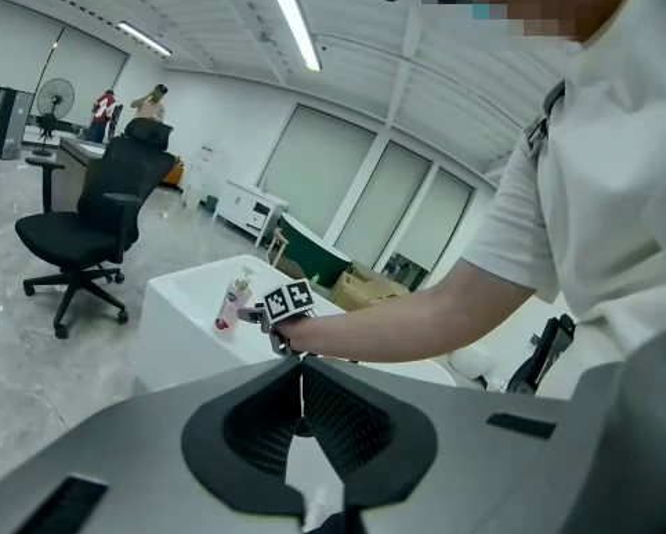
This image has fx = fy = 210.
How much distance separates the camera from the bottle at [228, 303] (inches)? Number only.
20.3

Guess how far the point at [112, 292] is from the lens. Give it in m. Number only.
0.914

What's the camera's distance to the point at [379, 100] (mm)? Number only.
2703

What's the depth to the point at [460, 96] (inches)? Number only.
72.4

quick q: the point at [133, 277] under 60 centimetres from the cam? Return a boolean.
False

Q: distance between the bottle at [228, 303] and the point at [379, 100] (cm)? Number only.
359.5

